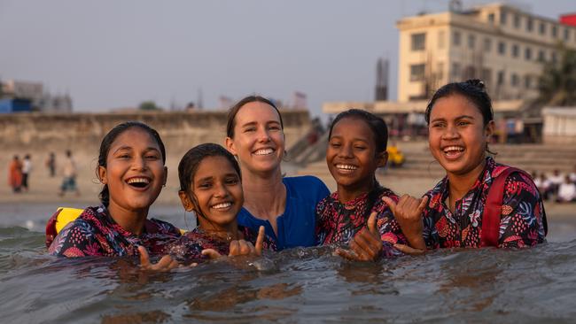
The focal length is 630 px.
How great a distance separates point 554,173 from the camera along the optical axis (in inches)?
680

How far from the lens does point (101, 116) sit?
25234 mm

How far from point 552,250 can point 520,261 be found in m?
0.49

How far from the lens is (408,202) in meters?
3.91

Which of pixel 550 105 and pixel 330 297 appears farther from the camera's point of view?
pixel 550 105

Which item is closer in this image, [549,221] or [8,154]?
[549,221]

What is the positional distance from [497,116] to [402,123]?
4830 mm

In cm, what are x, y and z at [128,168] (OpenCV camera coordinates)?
(-106, 4, 414)

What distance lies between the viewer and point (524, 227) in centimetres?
381

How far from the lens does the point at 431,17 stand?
51.2m

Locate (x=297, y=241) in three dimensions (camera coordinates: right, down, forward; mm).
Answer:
(70, 598, 4727)

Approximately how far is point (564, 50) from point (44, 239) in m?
34.4

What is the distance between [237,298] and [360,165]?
155 cm

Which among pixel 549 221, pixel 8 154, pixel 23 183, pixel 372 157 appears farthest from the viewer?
pixel 8 154

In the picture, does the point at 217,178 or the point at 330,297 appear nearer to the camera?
the point at 330,297

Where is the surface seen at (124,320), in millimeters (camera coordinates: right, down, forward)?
(-798, 772, 3059)

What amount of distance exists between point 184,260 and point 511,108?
2930 centimetres

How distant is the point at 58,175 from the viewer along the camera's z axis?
80.4 ft

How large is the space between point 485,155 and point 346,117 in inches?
40.6

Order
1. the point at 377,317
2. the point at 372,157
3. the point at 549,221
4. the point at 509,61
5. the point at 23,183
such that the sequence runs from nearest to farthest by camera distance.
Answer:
the point at 377,317 → the point at 372,157 → the point at 549,221 → the point at 23,183 → the point at 509,61

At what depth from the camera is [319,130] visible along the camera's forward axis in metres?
25.8

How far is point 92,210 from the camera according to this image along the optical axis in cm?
422

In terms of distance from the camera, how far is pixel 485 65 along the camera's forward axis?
52.7 meters
